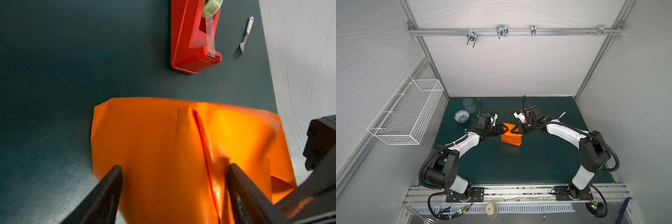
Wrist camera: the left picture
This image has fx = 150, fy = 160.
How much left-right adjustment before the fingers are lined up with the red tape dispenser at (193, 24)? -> Right: 3.2cm
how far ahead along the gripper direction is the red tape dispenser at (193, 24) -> 17.4cm
